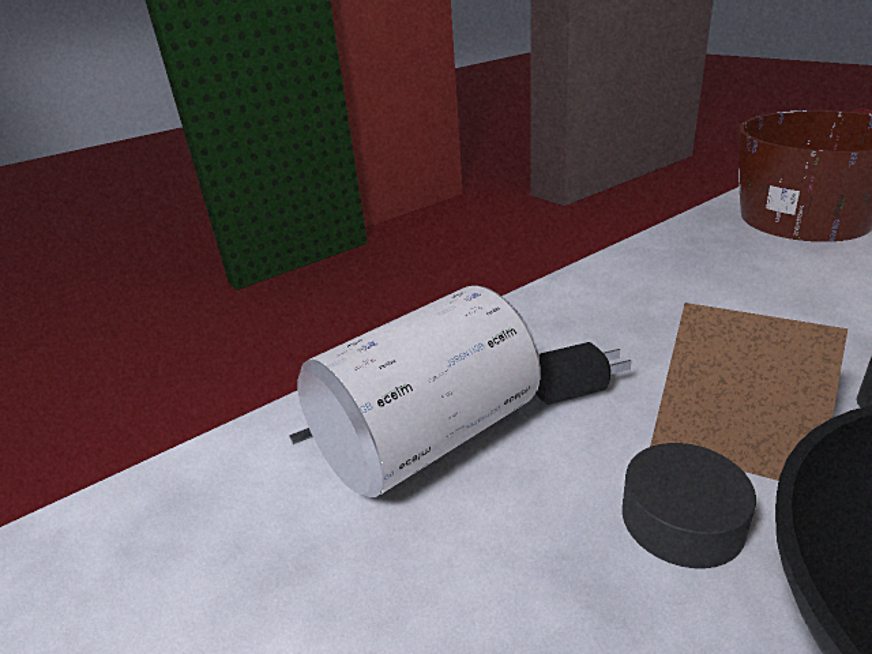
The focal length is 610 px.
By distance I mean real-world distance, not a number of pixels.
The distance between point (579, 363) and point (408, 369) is 11.5cm.
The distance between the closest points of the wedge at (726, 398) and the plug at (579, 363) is 2.3cm.
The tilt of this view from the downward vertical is 58°.
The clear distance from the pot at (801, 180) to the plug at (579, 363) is 24.2cm.
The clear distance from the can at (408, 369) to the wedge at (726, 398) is 6.5cm.
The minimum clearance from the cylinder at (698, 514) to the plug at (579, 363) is 6.4cm.
